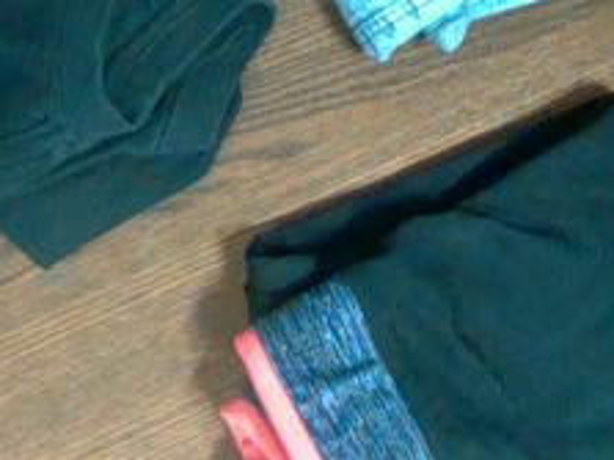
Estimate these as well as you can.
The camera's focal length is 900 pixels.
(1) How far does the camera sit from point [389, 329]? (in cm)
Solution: Estimated at 32.3 cm.
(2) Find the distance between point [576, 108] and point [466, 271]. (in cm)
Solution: Looks like 8.9 cm.
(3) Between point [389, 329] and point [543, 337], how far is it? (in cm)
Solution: Roughly 6.1 cm.
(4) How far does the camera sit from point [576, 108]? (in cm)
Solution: Close to 36.3 cm.
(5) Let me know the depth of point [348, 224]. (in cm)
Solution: Around 35.8 cm.
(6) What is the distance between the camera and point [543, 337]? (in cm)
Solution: I'd say 33.4 cm.
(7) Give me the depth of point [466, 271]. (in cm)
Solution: Roughly 33.4 cm from the viewpoint.
